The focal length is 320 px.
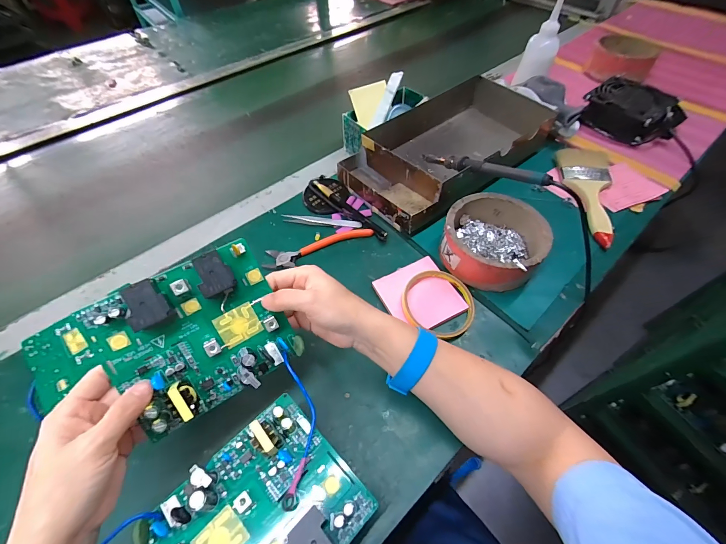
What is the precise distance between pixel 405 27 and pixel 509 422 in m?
1.156

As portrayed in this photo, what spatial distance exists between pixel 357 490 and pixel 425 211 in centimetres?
31.3

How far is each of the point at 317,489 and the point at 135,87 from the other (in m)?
0.892

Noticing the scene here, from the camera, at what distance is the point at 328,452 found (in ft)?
0.848

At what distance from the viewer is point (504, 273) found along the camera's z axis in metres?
0.364

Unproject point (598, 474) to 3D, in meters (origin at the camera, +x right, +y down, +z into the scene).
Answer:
(0.167, 0.144, 0.227)

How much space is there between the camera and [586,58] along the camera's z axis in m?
0.682

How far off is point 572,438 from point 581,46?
0.837 metres

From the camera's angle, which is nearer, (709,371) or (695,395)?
(709,371)

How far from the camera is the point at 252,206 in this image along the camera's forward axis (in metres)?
0.490

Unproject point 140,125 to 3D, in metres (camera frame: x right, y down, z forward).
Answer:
(-0.437, -0.288, 0.629)

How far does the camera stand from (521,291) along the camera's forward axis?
0.394m

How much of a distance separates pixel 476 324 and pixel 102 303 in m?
0.355

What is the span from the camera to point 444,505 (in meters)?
0.460

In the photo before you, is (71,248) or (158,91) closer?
(71,248)

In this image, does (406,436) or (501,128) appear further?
(501,128)

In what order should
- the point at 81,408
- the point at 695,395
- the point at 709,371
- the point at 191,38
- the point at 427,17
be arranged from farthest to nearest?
the point at 427,17 → the point at 191,38 → the point at 695,395 → the point at 709,371 → the point at 81,408

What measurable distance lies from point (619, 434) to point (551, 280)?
46.7cm

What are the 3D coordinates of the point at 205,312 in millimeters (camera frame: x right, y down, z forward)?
(-130, 33, 263)

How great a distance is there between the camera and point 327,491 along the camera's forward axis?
0.792 feet

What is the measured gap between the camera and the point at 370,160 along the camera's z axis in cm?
49.2

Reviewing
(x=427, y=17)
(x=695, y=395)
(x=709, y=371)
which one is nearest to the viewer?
(x=709, y=371)

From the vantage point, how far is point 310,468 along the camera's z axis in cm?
25.1
